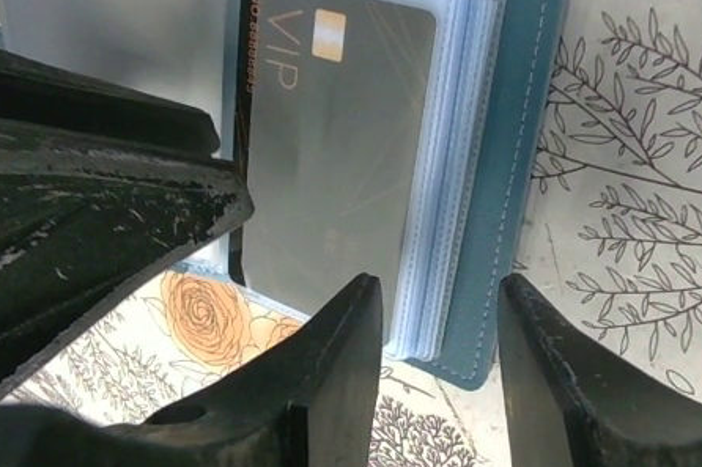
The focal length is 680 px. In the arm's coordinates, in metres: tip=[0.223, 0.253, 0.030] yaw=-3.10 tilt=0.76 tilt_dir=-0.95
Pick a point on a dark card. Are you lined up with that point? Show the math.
Dark card: at (336, 49)
Spot straight below the gripper: (475, 263)
Error right in the image: about -0.032 m
Error up in the image: about 0.050 m
Image right, in the arm's axes = (cos(yaw), sin(yaw)) = (cos(-3.10), sin(-3.10)) = (-0.999, -0.042)
Image up, in the arm's axes = (-sin(yaw), cos(yaw)) = (0.042, -0.999)
Move = error right * image right + error up * image up = -0.032 * (-0.999, -0.042) + 0.050 * (0.042, -0.999) = (0.034, -0.049) m
Target = tip + move = (0.223, 0.253) + (0.034, -0.049) = (0.257, 0.204) m
Length of the move = sqrt(0.034^2 + (-0.049)^2) = 0.060 m
Lined up (within 0.02 m)? 0.060 >= 0.02, so no
